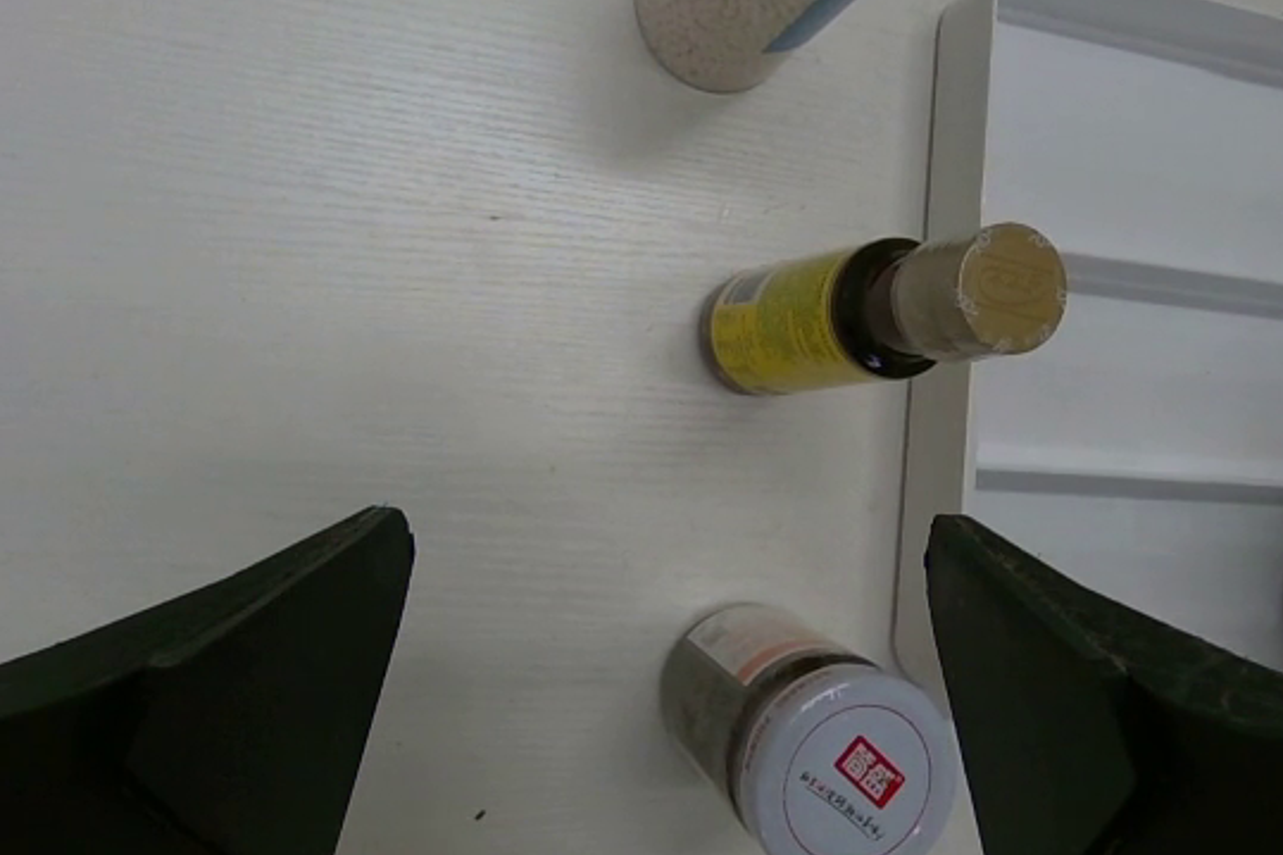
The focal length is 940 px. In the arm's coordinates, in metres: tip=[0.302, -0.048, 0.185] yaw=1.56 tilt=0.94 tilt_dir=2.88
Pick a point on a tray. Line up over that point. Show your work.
Tray: pixel (1250, 182)
Going straight down, the gripper lands at: (515, 485)
Gap right in the picture ≈ 0.310 m
Gap up in the picture ≈ 0.127 m
Picture right, in the arm's axes = (cos(yaw), sin(yaw)) = (cos(1.56), sin(1.56)) = (0.011, 1.000)
Picture up, in the arm's axes = (-sin(yaw), cos(yaw)) = (-1.000, 0.011)
Move = gap right × picture right + gap up × picture up = 0.310 × (0.011, 1.000) + 0.127 × (-1.000, 0.011) = (-0.124, 0.311) m
New position = tip + move = (0.302, -0.048) + (-0.124, 0.311) = (0.178, 0.263) m
Length of the move = √((-0.124)² + 0.311²) = 0.335 m
Lined up to begin with (within 0.02 m)? 0.335 ≥ 0.02, so no
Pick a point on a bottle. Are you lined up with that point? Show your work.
Bottle: pixel (886, 310)
Going straight down, the gripper lands at: (515, 485)
Gap right in the picture ≈ 0.070 m
Gap up in the picture ≈ 0.046 m
Picture right, in the arm's axes = (cos(yaw), sin(yaw)) = (cos(1.56), sin(1.56)) = (0.011, 1.000)
Picture up, in the arm's axes = (-sin(yaw), cos(yaw)) = (-1.000, 0.011)
Move = gap right × picture right + gap up × picture up = 0.070 × (0.011, 1.000) + 0.046 × (-1.000, 0.011) = (-0.045, 0.071) m
New position = tip + move = (0.302, -0.048) + (-0.045, 0.071) = (0.257, 0.023) m
Length of the move = √((-0.045)² + 0.071²) = 0.084 m
Lined up (within 0.02 m)? 0.084 ≥ 0.02, so no
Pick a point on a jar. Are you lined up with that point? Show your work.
Jar: pixel (827, 753)
Going straight down, the gripper lands at: (515, 485)
Gap right in the picture ≈ 0.070 m
Gap up in the picture ≈ -0.067 m
Picture right, in the arm's axes = (cos(yaw), sin(yaw)) = (cos(1.56), sin(1.56)) = (0.011, 1.000)
Picture up, in the arm's axes = (-sin(yaw), cos(yaw)) = (-1.000, 0.011)
Move = gap right × picture right + gap up × picture up = 0.070 × (0.011, 1.000) + (-0.067) × (-1.000, 0.011) = (0.068, 0.069) m
New position = tip + move = (0.302, -0.048) + (0.068, 0.069) = (0.370, 0.021) m
Length of the move = √(0.068² + 0.069²) = 0.097 m
Lined up (within 0.02 m)? 0.097 ≥ 0.02, so no
